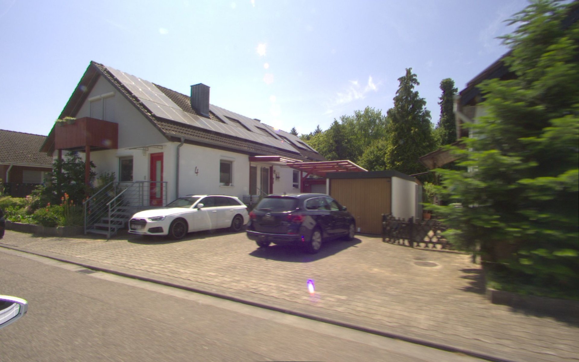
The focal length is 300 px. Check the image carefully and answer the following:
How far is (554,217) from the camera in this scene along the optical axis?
388 centimetres

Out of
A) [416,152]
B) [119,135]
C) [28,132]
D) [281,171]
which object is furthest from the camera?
[28,132]

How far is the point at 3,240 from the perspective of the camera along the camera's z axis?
925cm

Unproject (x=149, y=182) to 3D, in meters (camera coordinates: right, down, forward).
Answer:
(-6.00, -0.17, 12.64)

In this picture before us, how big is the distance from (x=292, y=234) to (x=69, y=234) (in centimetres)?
866

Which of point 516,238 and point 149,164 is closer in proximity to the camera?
point 516,238

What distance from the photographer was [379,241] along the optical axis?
9722mm

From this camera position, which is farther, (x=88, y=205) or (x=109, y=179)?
(x=109, y=179)

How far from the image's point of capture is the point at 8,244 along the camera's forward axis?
857 centimetres

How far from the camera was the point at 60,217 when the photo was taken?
34.7 ft

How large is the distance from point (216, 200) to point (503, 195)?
29.4ft

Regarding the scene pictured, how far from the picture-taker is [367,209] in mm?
11748

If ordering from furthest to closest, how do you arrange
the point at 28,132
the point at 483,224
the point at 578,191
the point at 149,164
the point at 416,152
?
the point at 28,132 → the point at 416,152 → the point at 149,164 → the point at 483,224 → the point at 578,191

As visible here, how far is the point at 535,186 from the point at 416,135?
66.7 ft

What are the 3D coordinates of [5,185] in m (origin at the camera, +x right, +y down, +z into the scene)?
(-19.46, -0.10, 20.25)

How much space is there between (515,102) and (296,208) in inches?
180

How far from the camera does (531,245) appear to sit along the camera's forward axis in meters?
4.06

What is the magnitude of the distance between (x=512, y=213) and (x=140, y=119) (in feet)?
43.9

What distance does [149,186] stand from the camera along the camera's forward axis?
12.6 m

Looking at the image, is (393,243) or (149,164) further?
(149,164)

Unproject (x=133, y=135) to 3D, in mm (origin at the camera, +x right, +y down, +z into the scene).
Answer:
(-6934, -2176, 13130)

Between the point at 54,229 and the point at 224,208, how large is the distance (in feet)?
19.5

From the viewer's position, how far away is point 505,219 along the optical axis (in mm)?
4420
